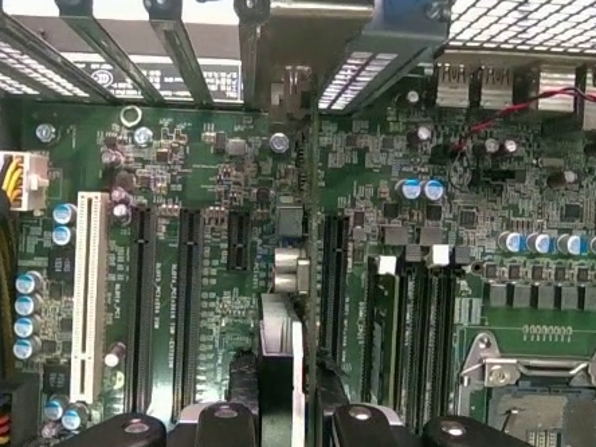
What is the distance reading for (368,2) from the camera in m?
0.116

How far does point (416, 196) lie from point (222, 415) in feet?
0.496

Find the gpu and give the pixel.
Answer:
(281, 342)

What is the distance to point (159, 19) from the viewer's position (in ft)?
0.382

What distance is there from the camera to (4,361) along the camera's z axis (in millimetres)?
220

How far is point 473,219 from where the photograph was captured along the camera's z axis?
0.770 feet

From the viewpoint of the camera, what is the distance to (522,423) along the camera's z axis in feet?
0.782

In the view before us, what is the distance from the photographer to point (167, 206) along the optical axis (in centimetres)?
22.3

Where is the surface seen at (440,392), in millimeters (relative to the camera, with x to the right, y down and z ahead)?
(61, 73, 235)

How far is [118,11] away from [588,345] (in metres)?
0.233

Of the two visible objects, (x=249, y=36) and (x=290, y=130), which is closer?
(x=249, y=36)

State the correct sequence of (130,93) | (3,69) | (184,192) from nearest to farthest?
1. (3,69)
2. (130,93)
3. (184,192)

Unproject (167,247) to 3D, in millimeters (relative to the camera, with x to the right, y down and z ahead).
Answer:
(-56, 10, 224)

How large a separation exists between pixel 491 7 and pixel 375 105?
0.256 feet

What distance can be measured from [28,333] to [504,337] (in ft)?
0.665

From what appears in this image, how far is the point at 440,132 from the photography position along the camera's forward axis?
0.232m

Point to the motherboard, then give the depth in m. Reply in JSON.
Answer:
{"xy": [204, 216], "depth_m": 0.225}

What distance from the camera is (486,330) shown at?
0.778 ft

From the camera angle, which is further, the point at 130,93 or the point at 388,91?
the point at 388,91
